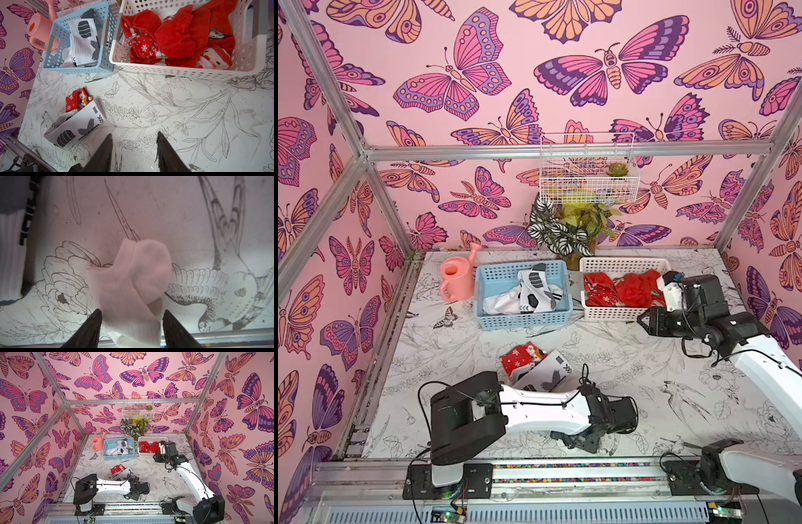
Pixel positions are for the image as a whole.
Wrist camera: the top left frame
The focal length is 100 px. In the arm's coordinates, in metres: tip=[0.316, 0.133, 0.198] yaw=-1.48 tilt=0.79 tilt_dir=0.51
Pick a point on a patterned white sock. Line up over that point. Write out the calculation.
Patterned white sock: at (77, 127)
Going straight down, the gripper lands at: (160, 120)
Gap right in the image ≈ -0.281 m
Gap up in the image ≈ -0.033 m
Image right, in the arm's axes = (cos(yaw), sin(yaw)) = (cos(-1.48), sin(-1.48)) = (0.091, -0.996)
Image up, in the arm's axes = (-sin(yaw), cos(yaw)) = (0.996, 0.091)
Move = gap right * image right + gap up * image up = -0.281 * (0.091, -0.996) + (-0.033) * (0.996, 0.091) = (-0.058, 0.277) m
New position = tip + move = (0.316, 0.133) + (-0.058, 0.277) = (0.258, 0.410) m
Distance to move = sqrt((-0.058)^2 + 0.277^2) = 0.283 m
Lined up to begin with (within 0.02 m)? 0.283 >= 0.02, so no
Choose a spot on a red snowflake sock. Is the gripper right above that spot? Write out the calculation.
Red snowflake sock: at (72, 100)
Going straight down, the gripper lands at: (160, 120)
Gap right in the image ≈ -0.325 m
Gap up in the image ≈ 0.055 m
Image right, in the arm's axes = (cos(yaw), sin(yaw)) = (cos(-1.48), sin(-1.48)) = (0.091, -0.996)
Image up, in the arm's axes = (-sin(yaw), cos(yaw)) = (0.996, 0.091)
Move = gap right * image right + gap up * image up = -0.325 * (0.091, -0.996) + 0.055 * (0.996, 0.091) = (0.025, 0.329) m
New position = tip + move = (0.316, 0.133) + (0.025, 0.329) = (0.341, 0.462) m
Distance to move = sqrt(0.025^2 + 0.329^2) = 0.330 m
Lined up (within 0.02 m)? 0.330 >= 0.02, so no
